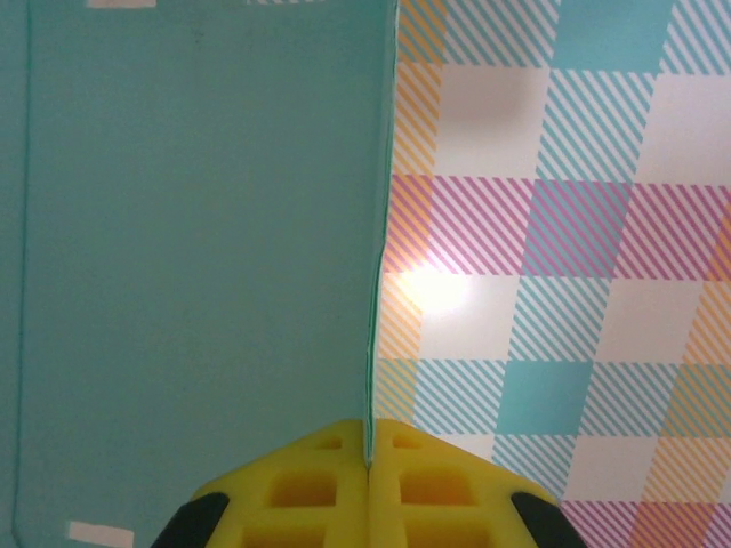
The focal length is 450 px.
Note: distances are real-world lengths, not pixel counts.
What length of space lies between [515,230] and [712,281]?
0.657 ft

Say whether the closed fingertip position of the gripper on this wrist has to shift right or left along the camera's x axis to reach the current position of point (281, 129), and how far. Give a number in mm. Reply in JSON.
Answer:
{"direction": "left", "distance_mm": 75}

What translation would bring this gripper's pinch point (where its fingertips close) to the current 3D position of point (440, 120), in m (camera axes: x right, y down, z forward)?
(0.064, -0.162, 0.273)

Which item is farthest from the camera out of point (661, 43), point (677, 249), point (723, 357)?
point (723, 357)

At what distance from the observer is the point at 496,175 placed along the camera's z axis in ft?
1.25

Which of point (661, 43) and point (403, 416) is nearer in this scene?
point (661, 43)

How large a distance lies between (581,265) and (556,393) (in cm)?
13.6

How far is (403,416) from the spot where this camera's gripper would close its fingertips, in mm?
381

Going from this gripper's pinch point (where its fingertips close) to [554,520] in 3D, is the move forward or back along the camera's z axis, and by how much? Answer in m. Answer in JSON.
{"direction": "back", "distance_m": 0.034}

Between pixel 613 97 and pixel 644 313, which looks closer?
pixel 613 97

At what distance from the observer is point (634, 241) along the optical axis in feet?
1.33

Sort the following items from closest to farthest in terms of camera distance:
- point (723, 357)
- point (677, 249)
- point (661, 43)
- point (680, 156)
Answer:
point (661, 43)
point (680, 156)
point (677, 249)
point (723, 357)

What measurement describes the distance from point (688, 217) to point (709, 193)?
1.01 inches

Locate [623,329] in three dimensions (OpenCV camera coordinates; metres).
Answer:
(0.255, 0.052, 0.432)

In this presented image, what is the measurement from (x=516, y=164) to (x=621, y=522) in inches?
17.06

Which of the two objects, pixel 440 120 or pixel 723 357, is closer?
pixel 440 120

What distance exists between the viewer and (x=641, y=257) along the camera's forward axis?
40.9 cm

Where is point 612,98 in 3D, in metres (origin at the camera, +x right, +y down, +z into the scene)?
(0.207, -0.145, 0.365)

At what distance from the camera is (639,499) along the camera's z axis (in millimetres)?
500

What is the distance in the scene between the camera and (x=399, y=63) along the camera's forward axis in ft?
1.16

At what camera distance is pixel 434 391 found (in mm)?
447

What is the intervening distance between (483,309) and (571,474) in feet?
0.75

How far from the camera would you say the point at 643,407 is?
1.513 feet

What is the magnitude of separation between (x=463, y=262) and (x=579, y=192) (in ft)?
0.38

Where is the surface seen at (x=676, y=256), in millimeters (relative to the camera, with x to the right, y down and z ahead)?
(292, -18, 410)

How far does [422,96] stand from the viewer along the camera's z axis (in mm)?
360

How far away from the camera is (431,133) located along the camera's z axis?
1.211 feet
